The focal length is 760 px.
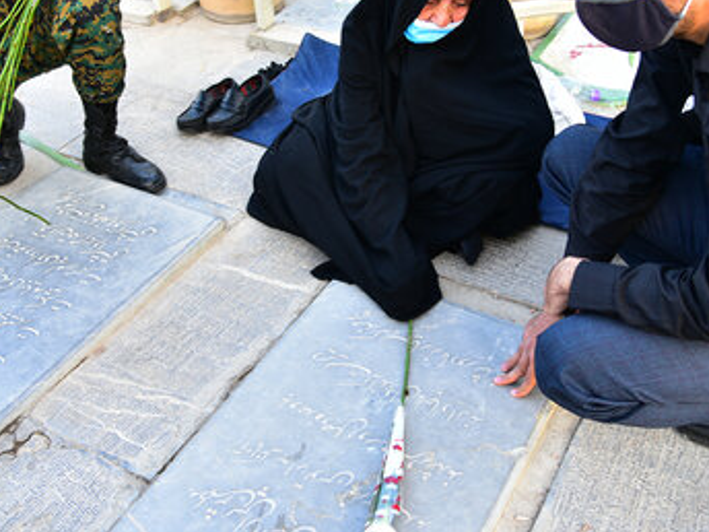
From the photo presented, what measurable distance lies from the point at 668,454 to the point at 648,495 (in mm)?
138

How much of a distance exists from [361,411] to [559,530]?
56 centimetres

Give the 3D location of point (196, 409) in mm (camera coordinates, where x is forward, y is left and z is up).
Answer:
(2115, 433, -390)

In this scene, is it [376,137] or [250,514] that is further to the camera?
[376,137]

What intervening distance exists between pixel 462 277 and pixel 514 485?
76cm

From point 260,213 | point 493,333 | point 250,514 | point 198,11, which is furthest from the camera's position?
point 198,11

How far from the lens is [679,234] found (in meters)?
2.07

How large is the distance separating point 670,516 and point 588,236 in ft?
2.32

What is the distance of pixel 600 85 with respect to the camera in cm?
338

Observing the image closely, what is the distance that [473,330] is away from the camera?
2236mm

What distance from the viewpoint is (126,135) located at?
3.24 meters

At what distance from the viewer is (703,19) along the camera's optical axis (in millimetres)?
1474

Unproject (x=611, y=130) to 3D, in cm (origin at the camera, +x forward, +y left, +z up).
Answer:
(201, -68, 36)

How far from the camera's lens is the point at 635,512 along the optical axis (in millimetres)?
1844

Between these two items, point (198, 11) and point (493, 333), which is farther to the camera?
point (198, 11)

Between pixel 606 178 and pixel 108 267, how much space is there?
1.58 m

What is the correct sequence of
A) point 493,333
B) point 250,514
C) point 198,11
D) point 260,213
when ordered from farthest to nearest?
point 198,11 > point 260,213 > point 493,333 > point 250,514

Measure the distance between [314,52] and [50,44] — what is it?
49.3 inches

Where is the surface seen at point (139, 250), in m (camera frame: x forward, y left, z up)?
(2.57, 0.73, 0.05)

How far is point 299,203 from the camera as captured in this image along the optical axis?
2530mm

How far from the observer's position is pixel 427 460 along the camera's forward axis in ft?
6.31

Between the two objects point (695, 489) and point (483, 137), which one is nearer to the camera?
point (695, 489)

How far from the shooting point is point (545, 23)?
3676mm
